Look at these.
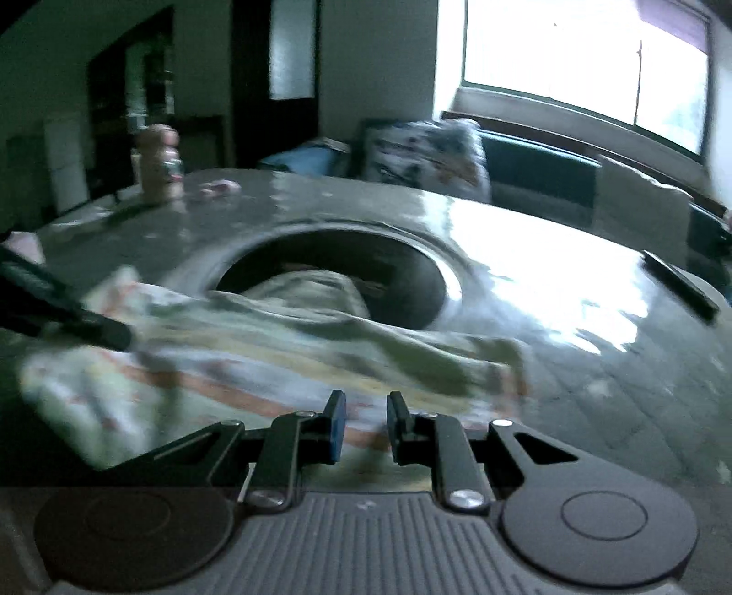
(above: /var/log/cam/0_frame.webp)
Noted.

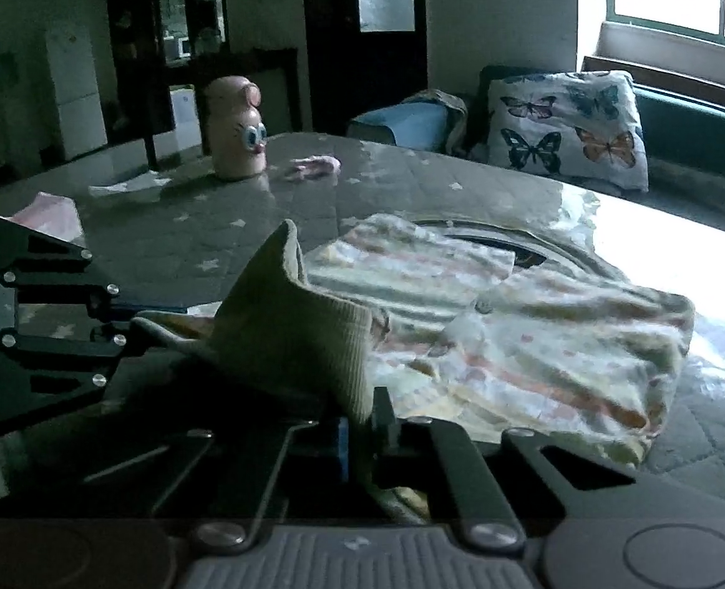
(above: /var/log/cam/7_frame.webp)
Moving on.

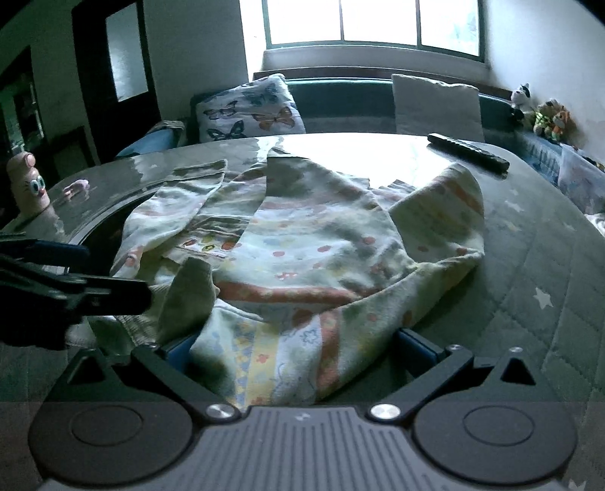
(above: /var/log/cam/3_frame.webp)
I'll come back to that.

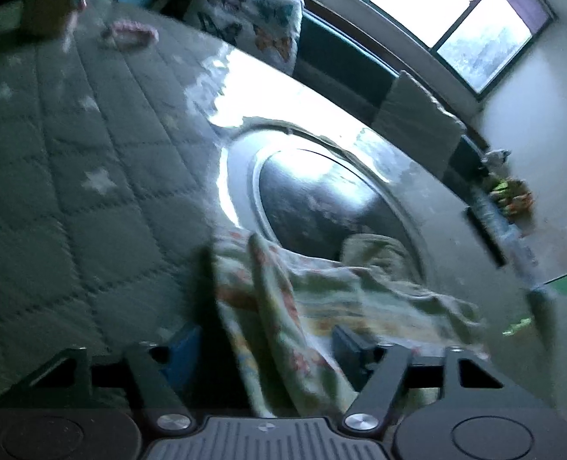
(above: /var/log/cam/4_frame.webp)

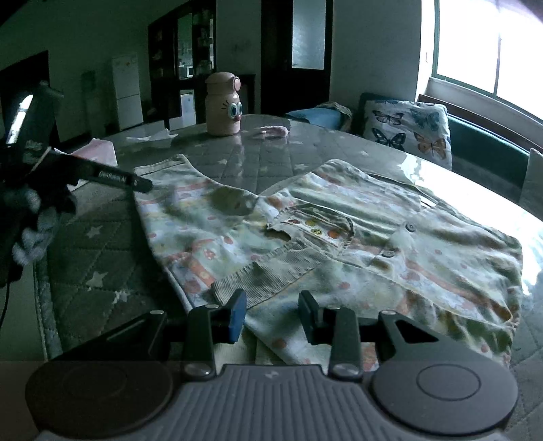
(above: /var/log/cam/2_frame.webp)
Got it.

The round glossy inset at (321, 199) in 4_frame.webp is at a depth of thirty-four centimetres.
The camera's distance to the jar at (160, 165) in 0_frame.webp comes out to forty-nine centimetres.
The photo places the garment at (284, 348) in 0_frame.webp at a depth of twenty-one centimetres.
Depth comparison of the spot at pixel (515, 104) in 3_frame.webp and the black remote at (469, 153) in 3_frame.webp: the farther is the spot at pixel (515, 104) in 3_frame.webp.
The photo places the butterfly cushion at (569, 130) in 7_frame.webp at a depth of one hundred fifty centimetres.
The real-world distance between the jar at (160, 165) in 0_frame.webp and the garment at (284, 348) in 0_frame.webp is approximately fifty-two centimetres.
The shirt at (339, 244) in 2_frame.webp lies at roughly twenty-five centimetres from the camera.
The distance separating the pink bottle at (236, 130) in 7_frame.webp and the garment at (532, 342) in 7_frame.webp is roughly fifty-two centimetres.
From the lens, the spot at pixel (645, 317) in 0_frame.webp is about twenty-nine centimetres away.
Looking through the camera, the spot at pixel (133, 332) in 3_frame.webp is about fifteen centimetres away.
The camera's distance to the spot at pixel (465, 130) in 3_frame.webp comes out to one hundred forty-one centimetres.
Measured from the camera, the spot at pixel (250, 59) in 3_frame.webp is one hundred sixty-seven centimetres away.
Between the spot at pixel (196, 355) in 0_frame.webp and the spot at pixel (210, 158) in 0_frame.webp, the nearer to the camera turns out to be the spot at pixel (196, 355) in 0_frame.webp.
